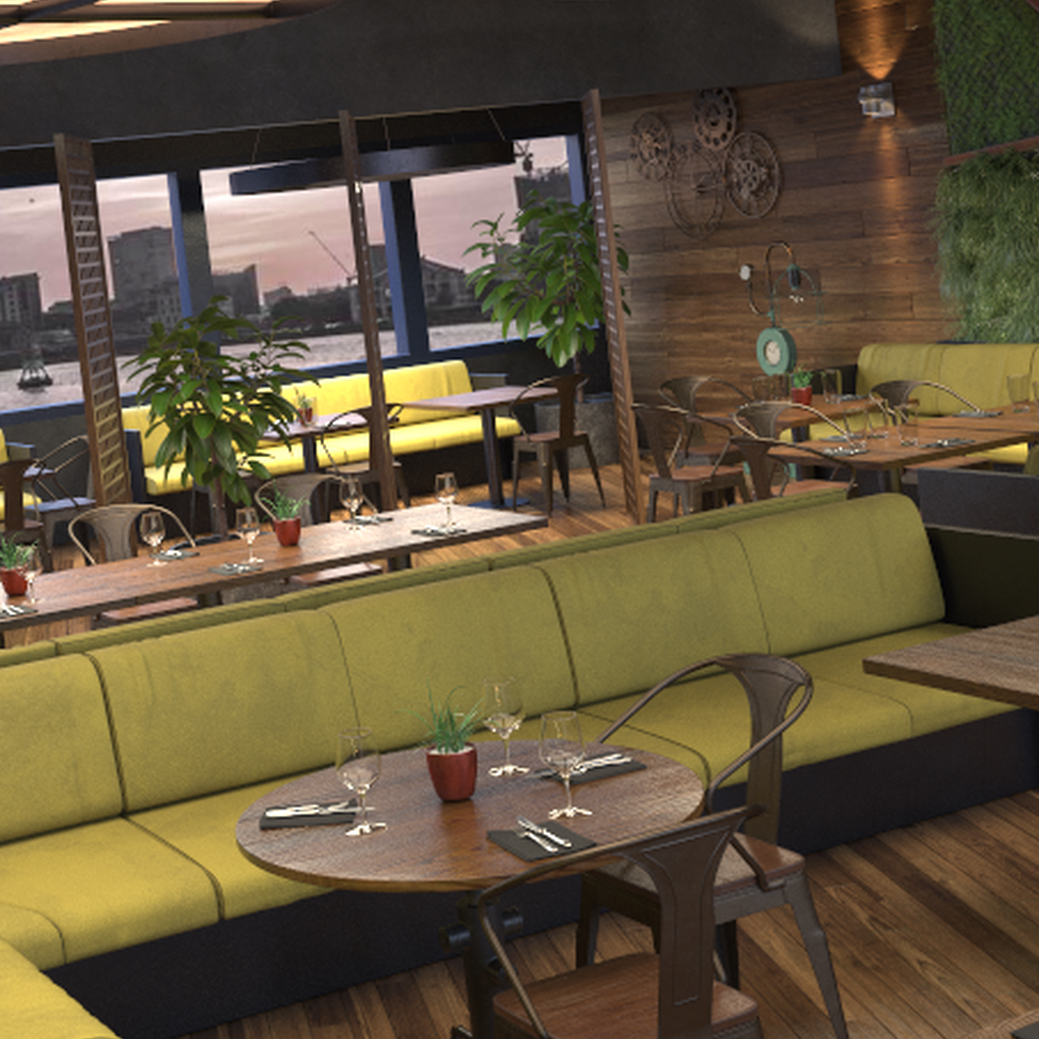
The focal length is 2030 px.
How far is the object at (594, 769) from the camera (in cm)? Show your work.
Edges: (540, 780), (635, 757)
Physical size ≈ 21.8 cm
Apparent size = √((635 - 540)² + (780 - 757)²) = 98 px
Depth = focal length × physical size / apparent size = 2030 × 21.8 / 98 = 451.6 cm
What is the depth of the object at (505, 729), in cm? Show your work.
Edges: (501, 679), (508, 776)
Physical size ≈ 22.1 cm
Apparent size = √((508 - 501)² + (776 - 679)²) = 97 px
Depth = focal length × physical size / apparent size = 2030 × 22.1 / 97 = 462.5 cm
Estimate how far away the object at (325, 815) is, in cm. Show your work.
Edges: (258, 825), (367, 813)
Physical size ≈ 23.7 cm
Apparent size = √((367 - 258)² + (825 - 813)²) = 110 px
Depth = focal length × physical size / apparent size = 2030 × 23.7 / 110 = 437.4 cm
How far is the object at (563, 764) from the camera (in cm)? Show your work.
Edges: (563, 710), (564, 818)
Physical size ≈ 22.4 cm
Apparent size = √((564 - 563)² + (818 - 710)²) = 108 px
Depth = focal length × physical size / apparent size = 2030 × 22.4 / 108 = 421.0 cm
